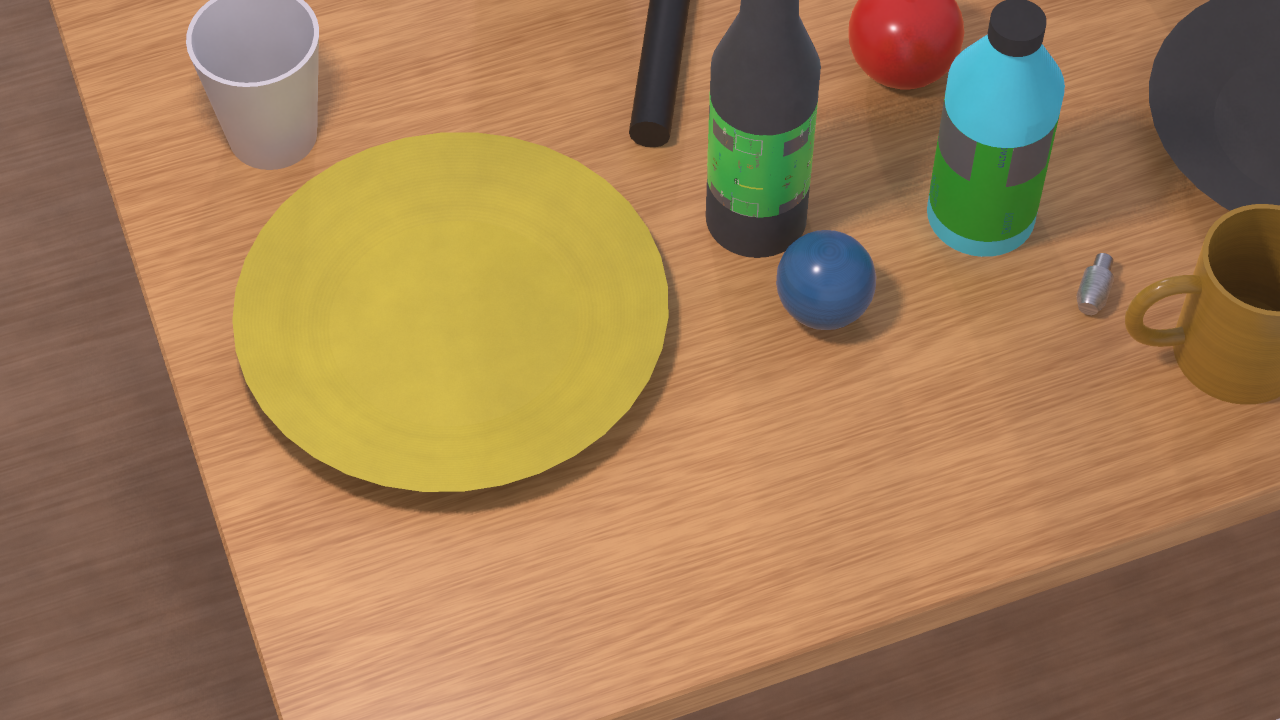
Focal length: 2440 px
> The plate near x=450, y=312 vs point x=10, y=190, which is nearer the lens?
The plate near x=450, y=312
> Distance of the bottle near x=996, y=135 from the lens?
1.34 meters
> the depth at the mug near x=1217, y=322?
1.33 meters
> Tell me the distance from the camera to the cup near x=259, y=53.
1.46 meters
> By how much does the camera's distance to point x=29, y=623 exceed its distance to point x=568, y=531?
0.75 meters
> What's the z-distance of point x=481, y=485 from the camera?
1.32 meters
> how far away is point x=1034, y=423 from the camera in this shot
1.37 meters
> Report the depth value at point x=843, y=0.
1.54 meters
